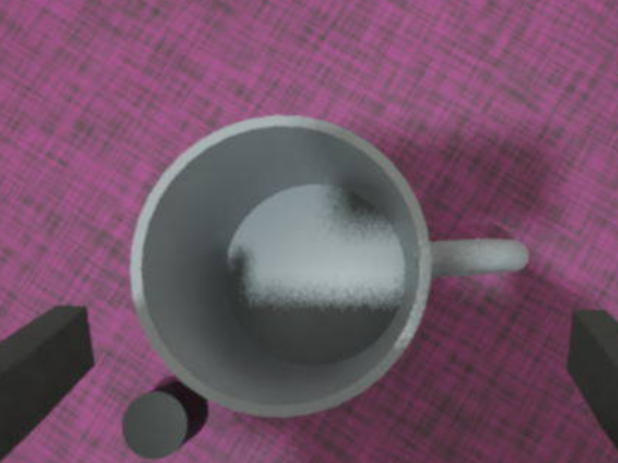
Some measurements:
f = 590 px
> For this image, determine the depth of the mug at (289, 265).
The depth of the mug at (289, 265) is 256 millimeters.
> From where this photo was taken, how far away is the cap at (164, 420)?
The camera depth at the cap at (164, 420) is 231 millimeters.
> Less than 320 millimeters from the camera: is that where the spot at (483, 344) is? Return a boolean.
true
> Estimate the real-world distance between the mug at (289, 265) and the spot at (109, 358).
Straight-line distance, the mug at (289, 265) to the spot at (109, 358): 88 millimeters.
> Tell me the distance from the camera to the spot at (457, 311).
The spot at (457, 311) has a depth from the camera of 249 millimeters.
> How far away from the viewer does the spot at (109, 358) sit?
The camera sees the spot at (109, 358) at a depth of 265 millimeters.
> Say the depth of the spot at (472, 285).
The camera is separated from the spot at (472, 285) by 250 millimeters.
